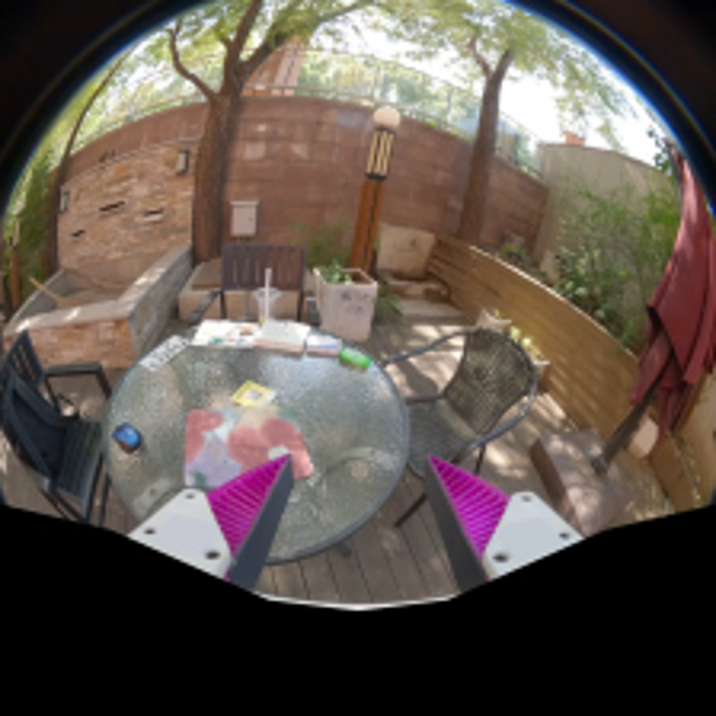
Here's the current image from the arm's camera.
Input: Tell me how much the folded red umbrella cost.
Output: The photo can't show what the umbrella cost, so I can't tell.
Input: What is the depth value of the metal chair at pixel column 487, row 378?
Output: Maybe 1.14 m.
Input: From where this photo was taken, how far away is the point at pixel column 343, row 302?
Output: Around 2.08 m.
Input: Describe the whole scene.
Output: A sunny outdoor patio with a wooden deck has a round glass table surrounded by dark chairs, with papers and small items on top. Behind it are trees, a lamp post, a tall reddish-brown wall and a low wooden fence. Two gripper fingers with magenta ribbed pads reach in from the bottom.
Input: I need to know if the wooden fence at pixel column 570, row 337 is closer than 4.2 m to the camera. Write 1 for yes and 0 for no.
Output: 1
Input: What's the z-distance of the brick wall at pixel column 289, row 177 from the camera?
Output: I'd say 2.88 m.
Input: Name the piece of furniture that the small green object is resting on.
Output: The round glass table
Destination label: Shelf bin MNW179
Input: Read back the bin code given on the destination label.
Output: MNW179
